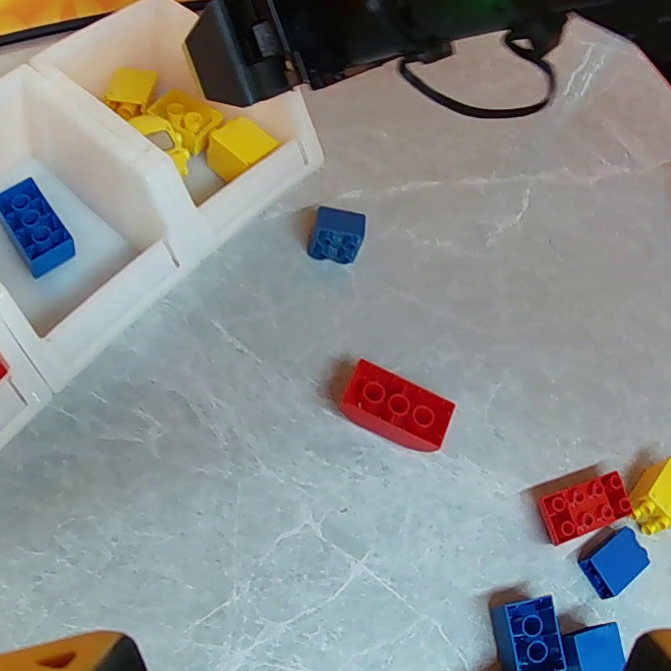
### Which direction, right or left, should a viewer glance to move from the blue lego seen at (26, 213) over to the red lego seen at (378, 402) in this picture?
Right

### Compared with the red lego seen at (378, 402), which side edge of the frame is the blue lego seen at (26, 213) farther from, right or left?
Right

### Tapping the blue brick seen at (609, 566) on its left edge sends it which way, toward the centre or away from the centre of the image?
Away from the centre

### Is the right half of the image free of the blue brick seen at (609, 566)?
No

